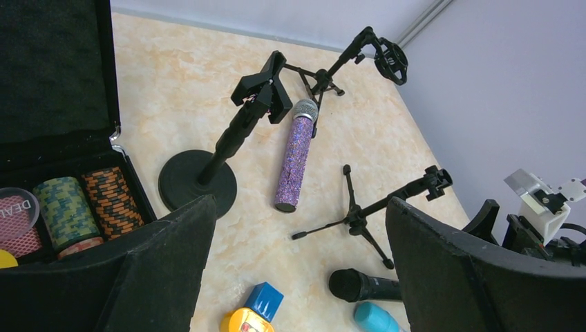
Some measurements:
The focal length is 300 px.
<question>Relative to the fingertips, is the round-base stand near (180, 188) or the black microphone near (354, 287) nearer? Return JSON.</question>
<answer>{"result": "round-base stand"}</answer>
<question>What's the range from the camera to the small black tripod stand near (434, 182) (mm)? Return JSON.</question>
<answer>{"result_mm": 409}</answer>
<question>teleop check: sideways distance from claw to the small black tripod stand near (434, 182) (mm)? Return JSON. Positive means right.</question>
<answer>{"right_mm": 187}</answer>
